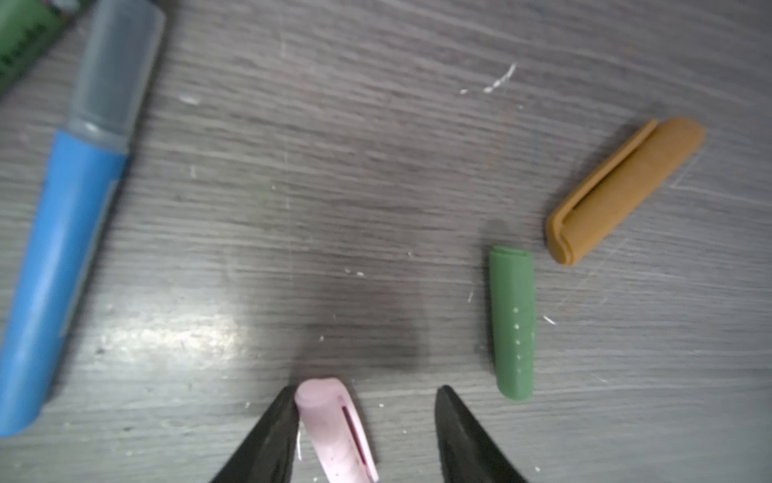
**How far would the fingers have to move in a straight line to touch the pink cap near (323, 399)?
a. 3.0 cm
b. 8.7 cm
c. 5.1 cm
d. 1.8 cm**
d. 1.8 cm

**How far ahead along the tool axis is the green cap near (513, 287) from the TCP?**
1.3 cm

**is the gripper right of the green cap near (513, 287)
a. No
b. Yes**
a. No

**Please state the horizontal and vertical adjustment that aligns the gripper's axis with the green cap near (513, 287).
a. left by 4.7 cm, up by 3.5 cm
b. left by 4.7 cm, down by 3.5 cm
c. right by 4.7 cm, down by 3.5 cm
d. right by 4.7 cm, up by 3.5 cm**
d. right by 4.7 cm, up by 3.5 cm

